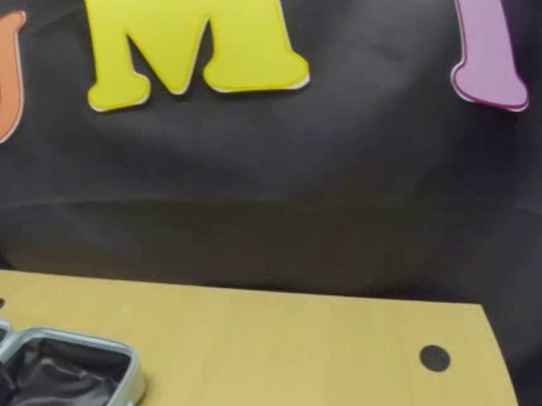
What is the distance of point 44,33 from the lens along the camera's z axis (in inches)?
22.65

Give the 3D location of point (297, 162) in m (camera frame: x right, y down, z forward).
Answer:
(0.041, -0.069, 0.617)

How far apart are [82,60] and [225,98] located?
0.245 m

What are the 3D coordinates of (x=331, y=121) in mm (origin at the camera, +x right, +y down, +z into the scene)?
(89, -135, 583)

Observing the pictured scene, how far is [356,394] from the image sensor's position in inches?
19.02

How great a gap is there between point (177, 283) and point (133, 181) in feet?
0.778

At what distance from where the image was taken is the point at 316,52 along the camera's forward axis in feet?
1.788

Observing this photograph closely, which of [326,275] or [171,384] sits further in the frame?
[326,275]

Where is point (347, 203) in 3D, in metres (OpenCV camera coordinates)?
(0.118, -0.005, 0.633)

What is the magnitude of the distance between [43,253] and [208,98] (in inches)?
19.10

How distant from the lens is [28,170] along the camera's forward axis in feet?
2.217

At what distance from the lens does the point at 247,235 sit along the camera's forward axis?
0.683m

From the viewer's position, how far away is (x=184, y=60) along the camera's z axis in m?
0.574

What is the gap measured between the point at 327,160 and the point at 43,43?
1.661ft

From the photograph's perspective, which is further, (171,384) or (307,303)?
(307,303)

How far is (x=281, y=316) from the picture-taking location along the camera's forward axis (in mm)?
653

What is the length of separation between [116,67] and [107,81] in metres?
0.031

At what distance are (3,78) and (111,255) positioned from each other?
0.440 m

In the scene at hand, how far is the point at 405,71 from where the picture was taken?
1.750 feet

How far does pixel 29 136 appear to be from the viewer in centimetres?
64.9
